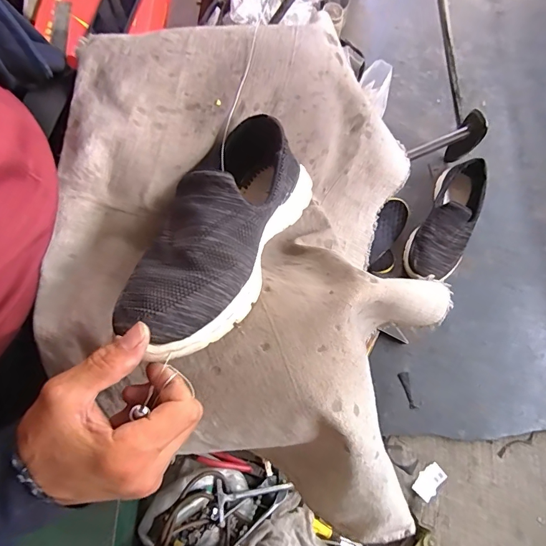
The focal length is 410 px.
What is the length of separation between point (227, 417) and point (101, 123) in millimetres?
279

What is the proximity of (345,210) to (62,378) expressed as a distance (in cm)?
40.8

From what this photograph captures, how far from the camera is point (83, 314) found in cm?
33.0

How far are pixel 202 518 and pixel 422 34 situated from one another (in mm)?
1021

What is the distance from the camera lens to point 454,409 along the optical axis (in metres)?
0.700

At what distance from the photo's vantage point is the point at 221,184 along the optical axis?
1.040 feet

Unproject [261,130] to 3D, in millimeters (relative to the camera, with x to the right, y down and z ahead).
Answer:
(-11, -133, 378)

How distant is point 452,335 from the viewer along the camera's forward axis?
731mm

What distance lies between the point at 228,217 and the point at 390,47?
0.785 metres

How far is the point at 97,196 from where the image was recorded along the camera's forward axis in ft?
1.190

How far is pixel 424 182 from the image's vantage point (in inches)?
31.71

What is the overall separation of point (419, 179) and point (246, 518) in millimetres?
679

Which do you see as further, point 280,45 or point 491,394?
point 491,394

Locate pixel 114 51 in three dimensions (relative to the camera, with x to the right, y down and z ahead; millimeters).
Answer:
(-156, -219, 400)

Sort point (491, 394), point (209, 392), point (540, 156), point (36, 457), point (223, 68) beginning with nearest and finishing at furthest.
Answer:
point (36, 457)
point (209, 392)
point (223, 68)
point (491, 394)
point (540, 156)

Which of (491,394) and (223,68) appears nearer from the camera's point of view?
(223,68)

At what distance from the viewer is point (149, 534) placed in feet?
1.956

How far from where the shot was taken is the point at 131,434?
9.43 inches

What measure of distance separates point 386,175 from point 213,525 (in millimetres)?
565

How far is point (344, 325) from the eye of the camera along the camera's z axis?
0.315 meters

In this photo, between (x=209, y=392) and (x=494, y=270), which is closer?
(x=209, y=392)

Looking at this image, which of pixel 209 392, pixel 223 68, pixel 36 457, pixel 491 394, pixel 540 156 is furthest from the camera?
pixel 540 156

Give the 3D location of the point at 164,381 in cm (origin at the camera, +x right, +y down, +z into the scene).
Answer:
(-7.1, 7.1, 26.5)
